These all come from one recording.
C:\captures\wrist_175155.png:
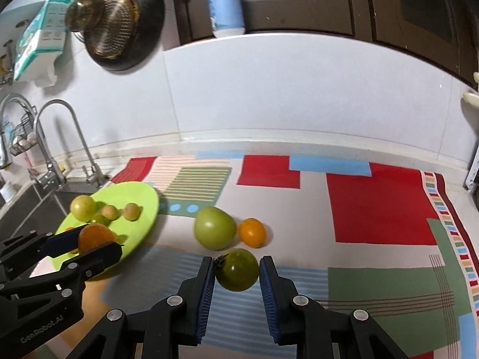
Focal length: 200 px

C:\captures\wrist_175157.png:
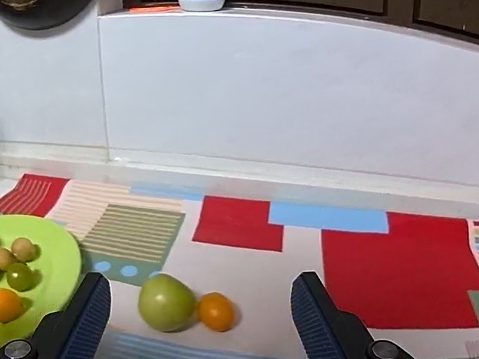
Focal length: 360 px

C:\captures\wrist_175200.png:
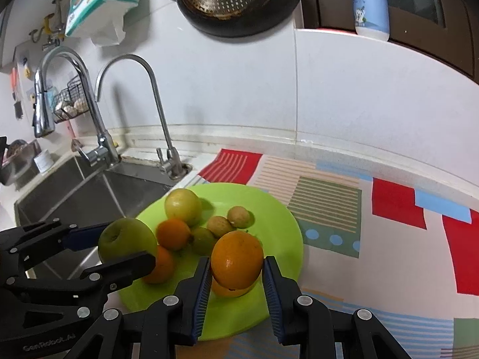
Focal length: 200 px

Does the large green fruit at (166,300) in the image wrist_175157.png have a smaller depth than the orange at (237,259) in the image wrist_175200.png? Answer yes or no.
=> No.
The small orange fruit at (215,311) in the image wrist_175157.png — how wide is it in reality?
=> ~3.7 centimeters.
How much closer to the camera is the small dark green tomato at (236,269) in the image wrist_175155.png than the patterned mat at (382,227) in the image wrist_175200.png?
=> 12.1 centimeters.
